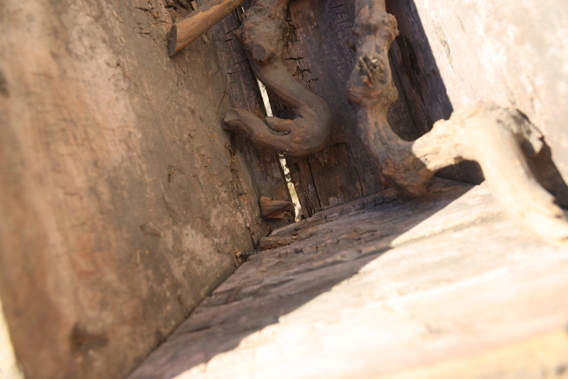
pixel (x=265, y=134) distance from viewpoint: 54.7 cm.
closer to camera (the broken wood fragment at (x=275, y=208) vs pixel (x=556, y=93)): Pixel (x=556, y=93).
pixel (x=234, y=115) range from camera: 55.0 cm.
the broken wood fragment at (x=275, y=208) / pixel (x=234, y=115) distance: 12.1 cm.
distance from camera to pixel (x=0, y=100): 32.0 cm.
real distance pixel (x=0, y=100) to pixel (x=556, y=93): 38.6 cm.
